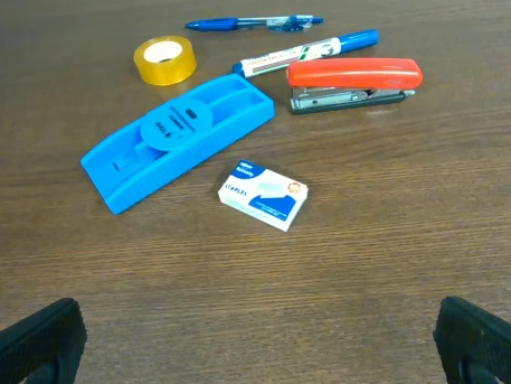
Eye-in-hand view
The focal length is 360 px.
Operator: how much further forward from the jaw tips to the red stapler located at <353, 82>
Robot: Something like 21.0 cm.
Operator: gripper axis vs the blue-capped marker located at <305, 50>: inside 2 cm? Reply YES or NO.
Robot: NO
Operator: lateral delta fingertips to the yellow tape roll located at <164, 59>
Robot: Maybe 9.3 cm left.
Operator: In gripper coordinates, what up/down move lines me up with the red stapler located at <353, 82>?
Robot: The up/down move of the end effector in its own frame that lines it up with the red stapler located at <353, 82> is 2.3 cm up.
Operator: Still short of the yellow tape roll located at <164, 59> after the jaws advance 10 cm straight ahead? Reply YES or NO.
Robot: YES
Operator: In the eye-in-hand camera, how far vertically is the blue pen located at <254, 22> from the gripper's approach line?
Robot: Target offset 6.0 cm up.
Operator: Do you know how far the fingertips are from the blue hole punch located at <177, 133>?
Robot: Around 18.9 cm to the blue hole punch located at <177, 133>.
